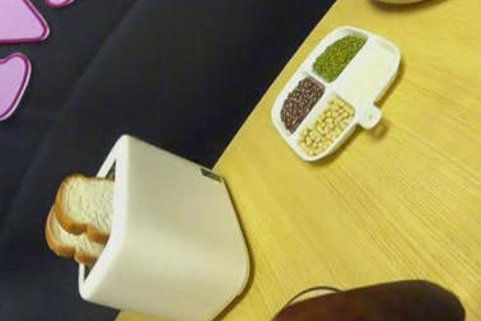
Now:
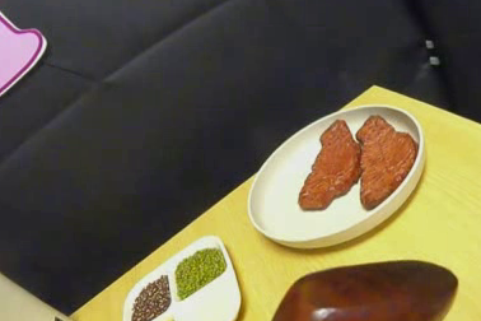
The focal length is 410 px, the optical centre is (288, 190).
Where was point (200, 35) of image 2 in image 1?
out of view
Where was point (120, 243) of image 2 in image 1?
[234, 101]
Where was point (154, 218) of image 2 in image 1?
[260, 68]
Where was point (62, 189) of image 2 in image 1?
[166, 60]
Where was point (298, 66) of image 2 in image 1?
out of view
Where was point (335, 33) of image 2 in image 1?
out of view
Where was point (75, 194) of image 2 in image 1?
[180, 62]
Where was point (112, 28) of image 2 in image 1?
out of view
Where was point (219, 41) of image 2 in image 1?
out of view
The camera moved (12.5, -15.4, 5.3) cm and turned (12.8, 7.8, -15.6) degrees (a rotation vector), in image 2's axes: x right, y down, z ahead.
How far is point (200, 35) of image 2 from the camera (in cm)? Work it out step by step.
In image 1: out of view, so can't triangulate
Estimated depth ≈ 58.2 cm
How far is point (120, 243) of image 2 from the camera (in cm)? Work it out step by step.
In image 1: (234, 101)
Lens distortion: too large to triangulate
Estimated depth ≈ 64.3 cm
